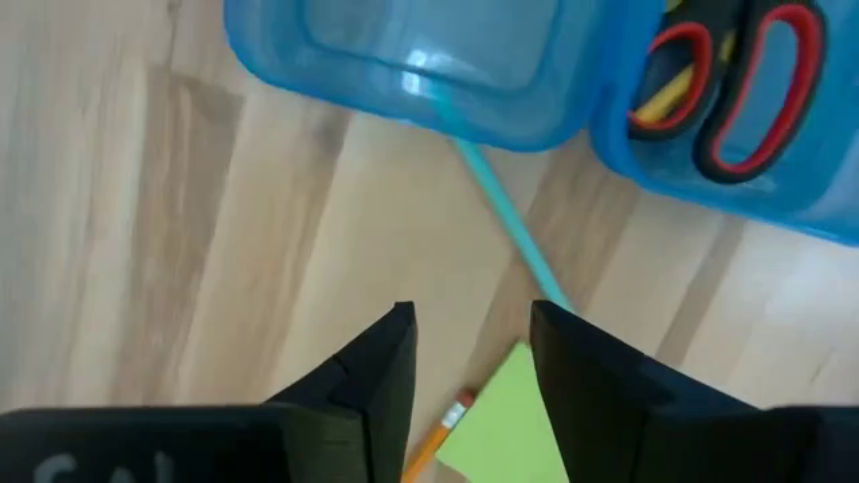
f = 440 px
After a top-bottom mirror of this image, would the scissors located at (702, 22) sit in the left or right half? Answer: right
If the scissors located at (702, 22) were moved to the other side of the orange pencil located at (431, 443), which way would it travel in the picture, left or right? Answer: left
